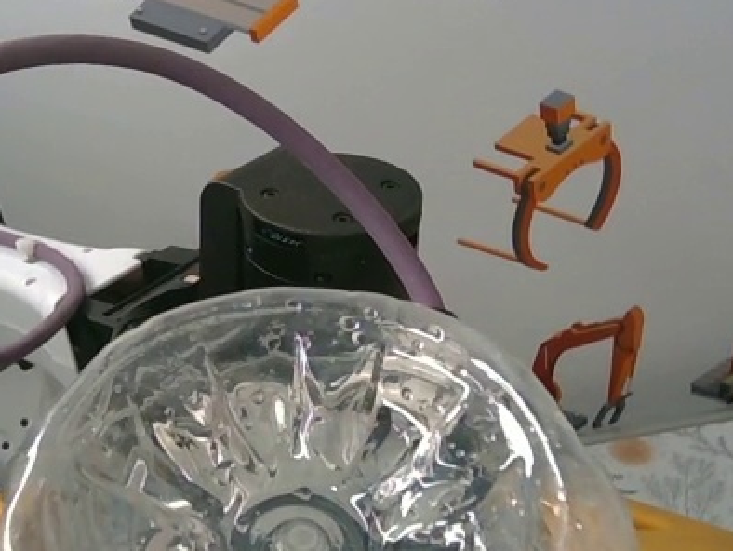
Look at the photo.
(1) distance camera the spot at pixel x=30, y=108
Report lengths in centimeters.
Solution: about 65.4 centimeters
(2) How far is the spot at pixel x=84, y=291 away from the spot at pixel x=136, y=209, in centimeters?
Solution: about 42.4 centimeters
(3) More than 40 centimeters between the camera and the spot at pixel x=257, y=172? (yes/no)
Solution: no
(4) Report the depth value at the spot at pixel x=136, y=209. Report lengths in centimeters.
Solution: about 71.2 centimeters
